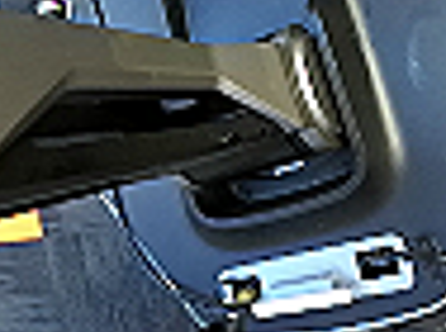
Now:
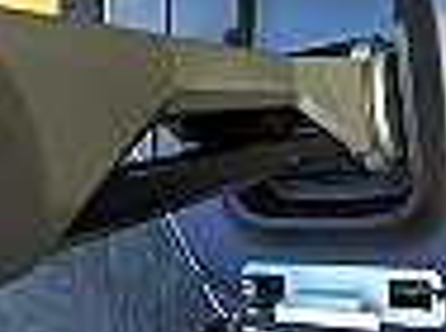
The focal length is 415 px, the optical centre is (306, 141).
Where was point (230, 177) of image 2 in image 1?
[157, 154]
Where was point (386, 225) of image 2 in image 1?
[340, 198]
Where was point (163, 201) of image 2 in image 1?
[82, 171]
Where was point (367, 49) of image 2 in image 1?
[287, 36]
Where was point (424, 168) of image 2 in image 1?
[363, 138]
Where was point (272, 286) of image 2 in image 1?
[249, 287]
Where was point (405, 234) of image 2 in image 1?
[361, 205]
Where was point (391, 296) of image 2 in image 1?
[361, 268]
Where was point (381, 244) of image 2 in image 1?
[341, 220]
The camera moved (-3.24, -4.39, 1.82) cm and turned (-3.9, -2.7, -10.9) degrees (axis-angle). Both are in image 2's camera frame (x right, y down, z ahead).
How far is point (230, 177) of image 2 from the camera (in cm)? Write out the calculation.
Same point in image 1: (157, 154)
Lens distortion: small
With the camera's turn undone = (157, 154) rotated by (3.9, 2.7, 10.9) degrees = (181, 100)
Disparity in y = 100 - 177 = -77 px
Pixels from centre = 100 - 141 = -41 px
Depth = (focal length * move down - pixels from centre * move ahead) / disparity = (415 * (-4.39) - (-41) * 1.82) / (-77) = (-1821.85 - (-74.62)) / (-77) = -1747.23 / (-77) = 22.7 cm
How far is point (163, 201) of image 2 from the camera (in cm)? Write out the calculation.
Same point in image 1: (82, 171)
Lens distortion: small
With the camera's turn undone = (82, 171) rotated by (3.9, 2.7, 10.9) degrees = (107, 102)
Disparity in y = 102 - 201 = -99 px
Pixels from centre = 102 - 141 = -39 px
Depth = (focal length * move down - pixels from centre * move ahead) / disparity = (415 * (-4.39) - (-39) * 1.82) / (-99) = (-1821.85 - (-70.98)) / (-99) = -1750.87 / (-99) = 17.7 cm
